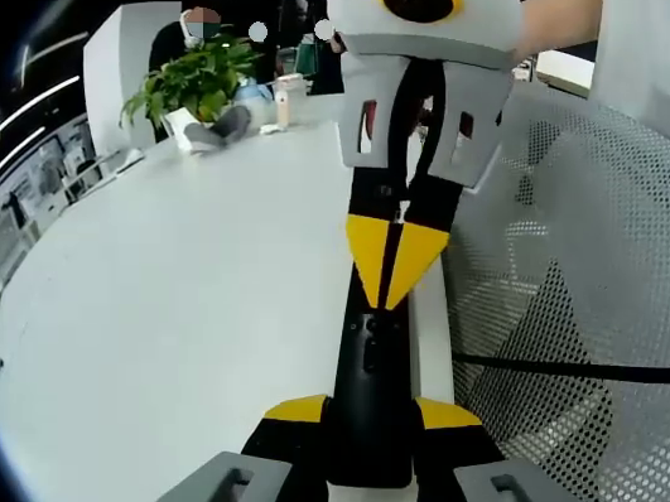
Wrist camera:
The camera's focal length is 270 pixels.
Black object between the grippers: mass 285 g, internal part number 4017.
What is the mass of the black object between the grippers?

285 g

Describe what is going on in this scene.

Two robotic grippers with yellow-tipped fingers meet around a long black object near the edge of a large white tabletop. A leafy green plant and some other items stand at the far end, with a room behind them. A grey perforated mesh surface is visible on the right.

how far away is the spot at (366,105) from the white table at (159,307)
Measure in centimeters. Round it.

21

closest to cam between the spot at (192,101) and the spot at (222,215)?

spot at (222,215)

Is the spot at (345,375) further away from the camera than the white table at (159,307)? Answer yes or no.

No.

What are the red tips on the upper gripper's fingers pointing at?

The tips are yellow, not red; they point at the black object.

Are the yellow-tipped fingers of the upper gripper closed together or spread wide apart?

They are nearly closed together at the tips.

